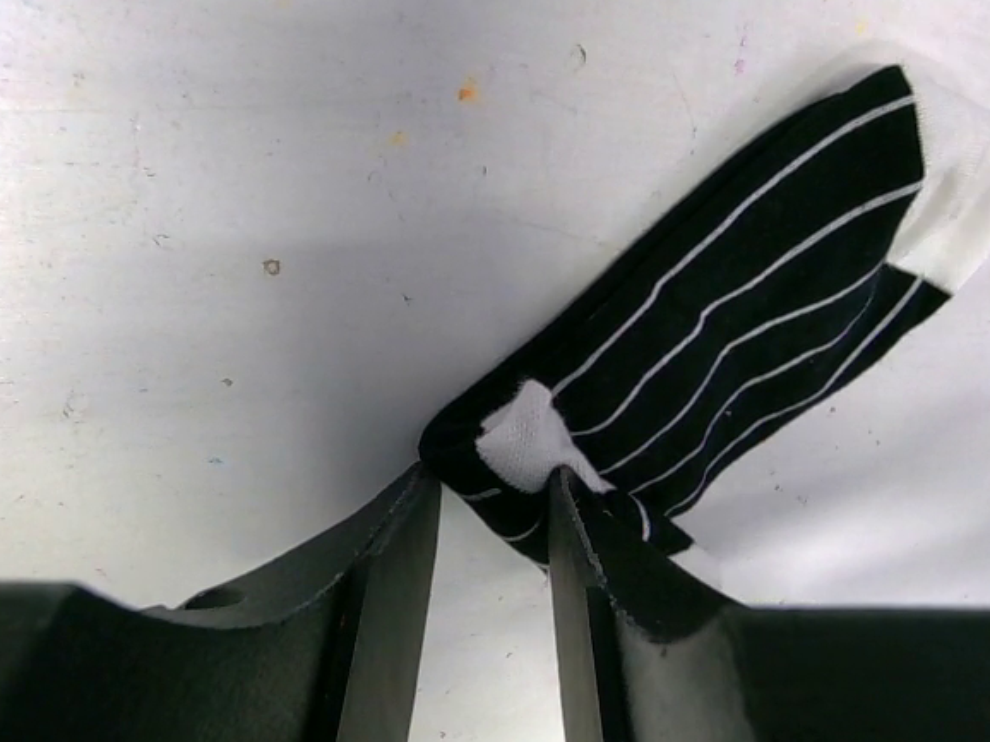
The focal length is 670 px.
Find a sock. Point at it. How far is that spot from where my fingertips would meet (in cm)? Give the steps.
Where the fingertips would meet: pixel (489, 476), depth: about 14.9 cm
Sock: pixel (840, 228), depth: about 15.1 cm
Ahead = object depth - fingertip depth = 15.1 - 14.9 = 0.2 cm
Right of the fingertips: about 7.9 cm
Down from the fingertips: about -5.6 cm
Distance = sqrt(ahead^2 + right^2 + down^2) = sqrt(0.2^2 + 7.9^2 + (-5.6)^2) = 9.7 cm
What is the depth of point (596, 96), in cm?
12.2
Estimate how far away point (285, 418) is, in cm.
12.9
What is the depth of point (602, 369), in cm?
14.9
